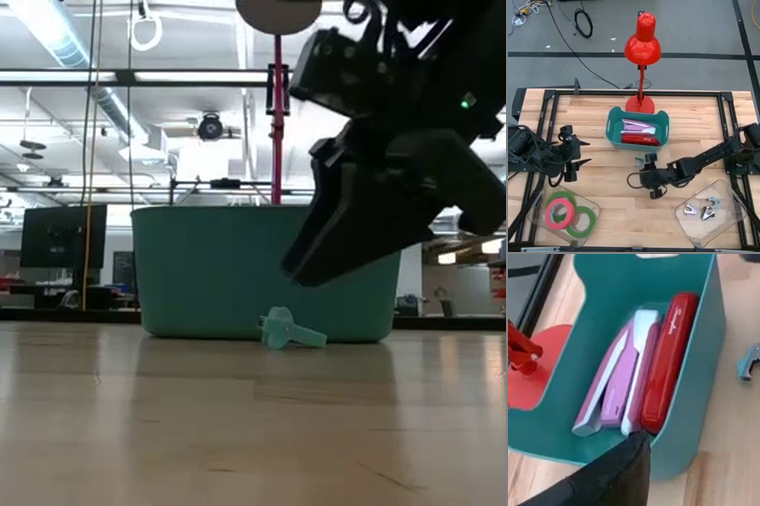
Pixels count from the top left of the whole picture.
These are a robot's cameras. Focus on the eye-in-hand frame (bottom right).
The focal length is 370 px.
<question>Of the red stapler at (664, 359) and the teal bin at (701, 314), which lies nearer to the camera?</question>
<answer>teal bin</answer>
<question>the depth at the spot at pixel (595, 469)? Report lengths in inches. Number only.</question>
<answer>3.2</answer>
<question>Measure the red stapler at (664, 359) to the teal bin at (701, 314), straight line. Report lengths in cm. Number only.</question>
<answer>8.5</answer>
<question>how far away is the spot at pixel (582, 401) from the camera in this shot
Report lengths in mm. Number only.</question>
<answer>466</answer>
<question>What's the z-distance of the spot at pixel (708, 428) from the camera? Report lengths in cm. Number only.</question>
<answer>40.3</answer>
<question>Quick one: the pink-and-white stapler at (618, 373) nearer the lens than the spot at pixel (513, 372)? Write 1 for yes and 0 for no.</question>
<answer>1</answer>
